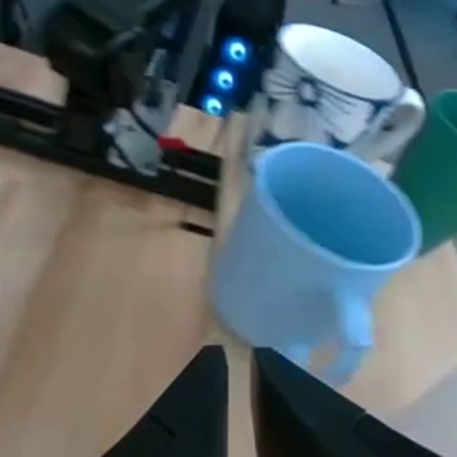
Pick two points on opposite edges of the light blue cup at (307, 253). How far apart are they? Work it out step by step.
Real size ≈ 7.5 cm
Edges: (235, 219), (378, 288)
Size in pixels = √((378 − 235)² + (288 − 219)²) = 159 px
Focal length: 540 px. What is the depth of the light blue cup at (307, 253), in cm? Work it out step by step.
Distance from the camera = focal length × real size ÷ size in pixels = 540 × 7.5 ÷ 159 = 25.5 cm
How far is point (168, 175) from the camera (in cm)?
57.6
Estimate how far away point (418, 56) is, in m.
3.441
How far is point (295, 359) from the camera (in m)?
0.278
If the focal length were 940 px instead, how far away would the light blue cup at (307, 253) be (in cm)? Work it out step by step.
Distance from the camera = focal length × real size ÷ size in pixels = 940 × 7.5 ÷ 159 = 44.3 cm
